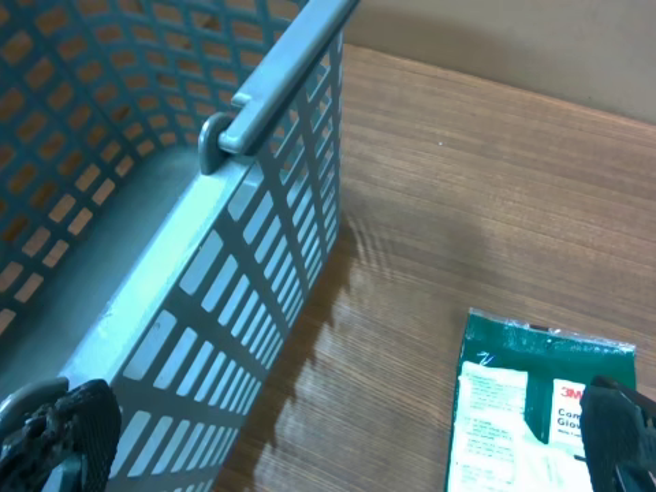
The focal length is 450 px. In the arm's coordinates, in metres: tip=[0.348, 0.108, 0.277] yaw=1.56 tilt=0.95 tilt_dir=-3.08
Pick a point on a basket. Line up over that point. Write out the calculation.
Basket: pixel (126, 227)
Where the gripper would land: (384, 463)
Offset right in the image ≈ -0.251 m
Offset up in the image ≈ 0.210 m
Image right, in the arm's axes = (cos(yaw), sin(yaw)) = (cos(1.56), sin(1.56)) = (0.011, 1.000)
Image up, in the arm's axes = (-sin(yaw), cos(yaw)) = (-1.000, 0.011)
Move = offset right × image right + offset up × image up = -0.251 × (0.011, 1.000) + 0.210 × (-1.000, 0.011) = (-0.213, -0.249) m
Target = tip + move = (0.348, 0.108) + (-0.213, -0.249) = (0.135, -0.141) m
Length of the move = √((-0.213)² + (-0.249)²) = 0.328 m
Already lined up (within 0.02 m)? 0.328 ≥ 0.02, so no
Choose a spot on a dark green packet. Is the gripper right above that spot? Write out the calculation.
Dark green packet: pixel (558, 354)
Where the gripper would land: (384, 463)
Offset right in the image ≈ 0.148 m
Offset up in the image ≈ 0.083 m
Image right, in the arm's axes = (cos(yaw), sin(yaw)) = (cos(1.56), sin(1.56)) = (0.011, 1.000)
Image up, in the arm's axes = (-sin(yaw), cos(yaw)) = (-1.000, 0.011)
Move = offset right × image right + offset up × image up = 0.148 × (0.011, 1.000) + 0.083 × (-1.000, 0.011) = (-0.081, 0.149) m
Target = tip + move = (0.348, 0.108) + (-0.081, 0.149) = (0.267, 0.257) m
Length of the move = √((-0.081)² + 0.149²) = 0.170 m
Lined up (within 0.02 m)? 0.170 ≥ 0.02, so no
